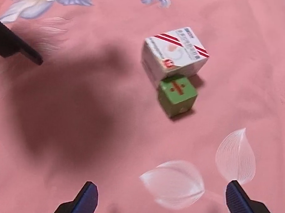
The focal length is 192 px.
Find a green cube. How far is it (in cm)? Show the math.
Position in the image: (177, 95)
Edge pixels: (159, 103), (193, 86)
Apparent span = √((193 − 159)² + (103 − 86)²) = 38 px
Real span ≈ 3.8 cm
Distance from the camera = focal length × real span / apparent span = 192 × 3.8 / 38 = 19.2 cm
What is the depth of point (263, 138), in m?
0.196
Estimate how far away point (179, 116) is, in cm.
19.3
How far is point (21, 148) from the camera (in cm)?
15.6
